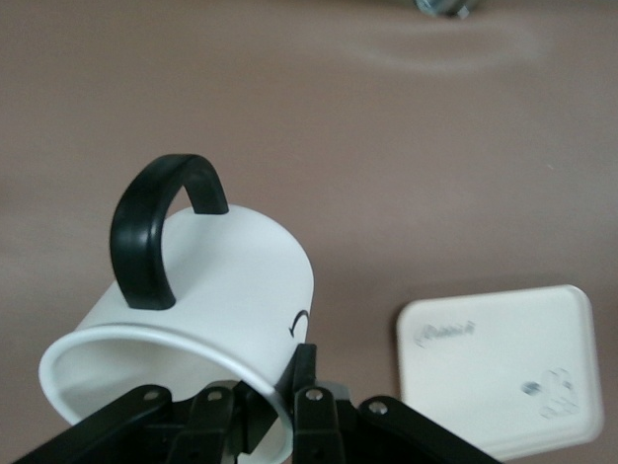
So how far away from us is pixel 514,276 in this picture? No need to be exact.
around 21 inches

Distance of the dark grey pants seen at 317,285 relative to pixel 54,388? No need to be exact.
I can't find the dark grey pants in this picture.

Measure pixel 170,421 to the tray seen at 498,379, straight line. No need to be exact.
around 21 inches

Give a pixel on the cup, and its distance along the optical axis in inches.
230,280, 5 inches

